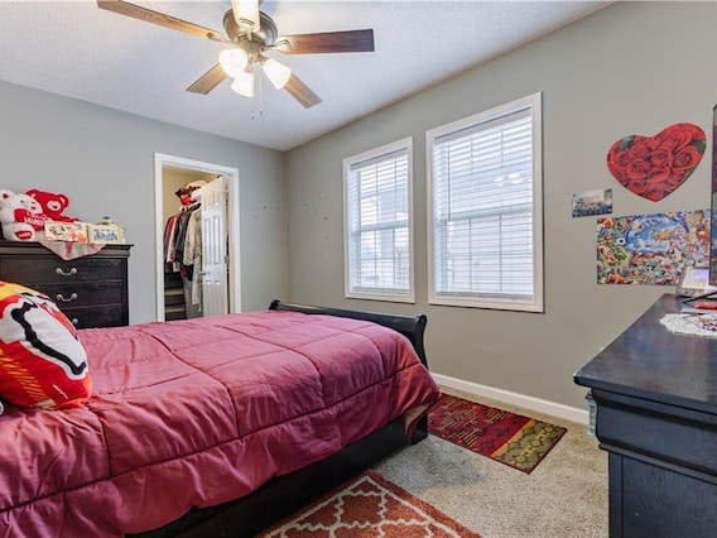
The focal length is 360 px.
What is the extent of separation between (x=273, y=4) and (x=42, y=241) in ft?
7.23

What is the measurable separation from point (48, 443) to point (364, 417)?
3.45ft

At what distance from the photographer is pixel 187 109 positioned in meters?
3.19

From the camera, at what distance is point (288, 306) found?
269 centimetres

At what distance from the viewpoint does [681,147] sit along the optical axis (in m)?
1.86

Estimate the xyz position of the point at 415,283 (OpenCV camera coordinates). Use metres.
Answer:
(0.50, 0.13, 3.10)

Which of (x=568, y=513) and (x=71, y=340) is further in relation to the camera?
(x=568, y=513)

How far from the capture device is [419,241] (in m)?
3.06

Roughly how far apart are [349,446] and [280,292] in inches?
119

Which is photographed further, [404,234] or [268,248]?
[268,248]

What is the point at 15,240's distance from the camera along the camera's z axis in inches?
95.2

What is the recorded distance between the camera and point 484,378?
268 centimetres

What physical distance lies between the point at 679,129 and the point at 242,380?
245 centimetres

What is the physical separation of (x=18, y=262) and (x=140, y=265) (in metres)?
0.95

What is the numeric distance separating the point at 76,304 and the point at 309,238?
2.23 meters

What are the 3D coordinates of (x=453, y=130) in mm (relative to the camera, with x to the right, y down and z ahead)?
(748, -1085, 2793)

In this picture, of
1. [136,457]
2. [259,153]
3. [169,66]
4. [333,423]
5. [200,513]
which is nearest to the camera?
[136,457]

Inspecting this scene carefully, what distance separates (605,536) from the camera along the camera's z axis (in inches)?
50.8

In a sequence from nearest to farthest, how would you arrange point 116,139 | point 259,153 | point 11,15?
point 11,15, point 116,139, point 259,153

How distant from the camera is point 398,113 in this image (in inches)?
126

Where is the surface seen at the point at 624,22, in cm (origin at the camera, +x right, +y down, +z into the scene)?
(152, -141, 203)

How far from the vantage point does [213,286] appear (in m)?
4.15

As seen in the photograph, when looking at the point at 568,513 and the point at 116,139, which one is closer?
the point at 568,513
